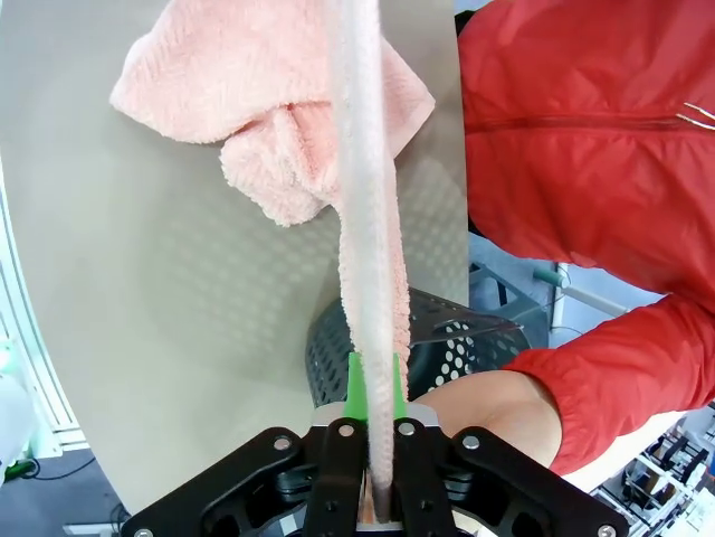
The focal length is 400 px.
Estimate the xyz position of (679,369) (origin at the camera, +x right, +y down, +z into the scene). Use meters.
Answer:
(0.297, 0.086, 0.282)

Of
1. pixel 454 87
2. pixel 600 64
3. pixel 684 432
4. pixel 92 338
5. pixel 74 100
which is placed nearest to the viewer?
pixel 600 64

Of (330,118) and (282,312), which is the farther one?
(282,312)

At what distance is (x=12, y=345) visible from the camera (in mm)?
496

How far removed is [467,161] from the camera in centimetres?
54.7

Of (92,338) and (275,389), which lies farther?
(275,389)

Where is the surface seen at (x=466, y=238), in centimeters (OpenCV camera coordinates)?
(15.5, -5.4, 56.6)

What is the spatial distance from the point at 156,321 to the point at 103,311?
0.071 meters

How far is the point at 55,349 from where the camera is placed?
0.408 metres

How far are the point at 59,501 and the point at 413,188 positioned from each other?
83.70 inches

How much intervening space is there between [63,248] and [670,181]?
0.632 meters

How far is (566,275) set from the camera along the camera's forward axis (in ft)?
6.018

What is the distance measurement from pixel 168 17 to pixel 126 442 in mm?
536

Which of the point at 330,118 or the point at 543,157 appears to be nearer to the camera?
the point at 330,118

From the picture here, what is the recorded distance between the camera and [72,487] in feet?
4.482

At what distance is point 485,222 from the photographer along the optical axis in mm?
590

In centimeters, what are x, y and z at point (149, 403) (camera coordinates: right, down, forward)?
(-28.0, 16.9, 47.2)

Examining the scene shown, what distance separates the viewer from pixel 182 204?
0.425 meters

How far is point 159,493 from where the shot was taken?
0.513m

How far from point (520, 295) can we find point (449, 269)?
990mm

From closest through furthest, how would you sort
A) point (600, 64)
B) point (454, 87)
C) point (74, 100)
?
1. point (600, 64)
2. point (74, 100)
3. point (454, 87)

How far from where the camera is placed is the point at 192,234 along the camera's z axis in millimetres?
439

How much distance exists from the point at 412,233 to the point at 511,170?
154mm
